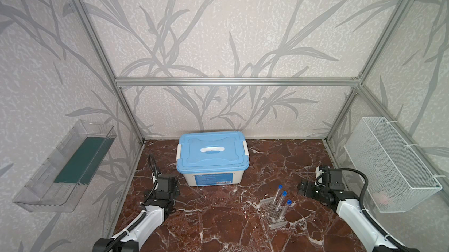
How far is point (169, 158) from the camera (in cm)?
114.6
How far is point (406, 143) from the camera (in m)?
0.708
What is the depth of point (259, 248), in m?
0.826
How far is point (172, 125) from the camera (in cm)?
120.4
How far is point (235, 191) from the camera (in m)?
1.000
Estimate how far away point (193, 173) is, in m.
0.883
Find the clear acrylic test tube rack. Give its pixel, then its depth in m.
(276, 219), 0.901 m
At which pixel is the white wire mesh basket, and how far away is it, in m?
(394, 170), 0.647 m
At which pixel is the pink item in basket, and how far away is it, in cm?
(382, 197), 74.4 cm
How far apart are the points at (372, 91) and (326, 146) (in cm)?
39.8
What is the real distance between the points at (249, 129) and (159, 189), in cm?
72.5
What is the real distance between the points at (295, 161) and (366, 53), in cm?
59.8
